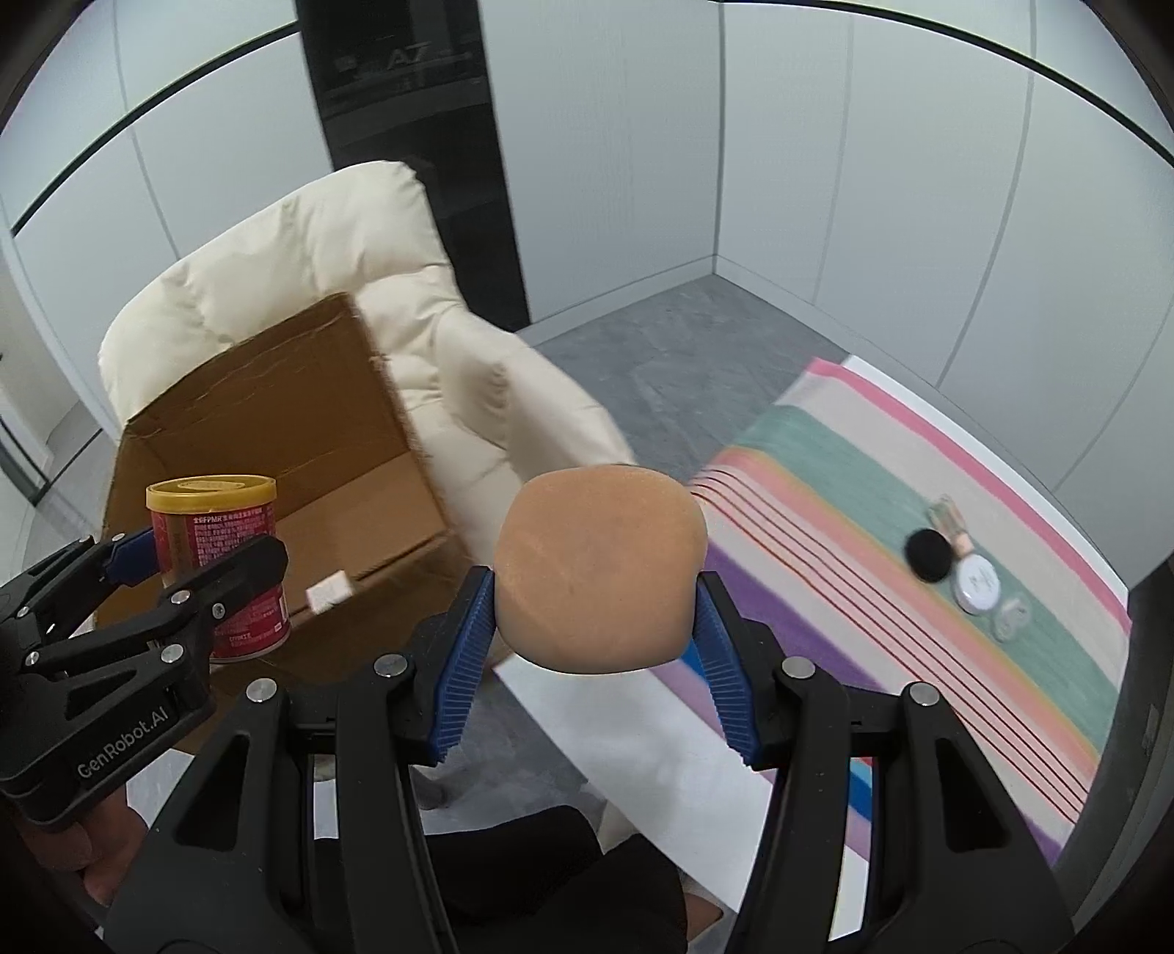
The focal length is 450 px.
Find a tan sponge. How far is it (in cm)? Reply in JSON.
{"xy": [601, 551], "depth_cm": 11.3}
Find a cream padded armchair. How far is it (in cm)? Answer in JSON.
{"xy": [499, 419], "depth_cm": 45.6}
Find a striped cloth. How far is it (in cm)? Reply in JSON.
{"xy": [813, 505], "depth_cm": 37.2}
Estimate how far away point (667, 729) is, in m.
0.270
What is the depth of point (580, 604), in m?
0.107
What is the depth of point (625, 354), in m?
1.252
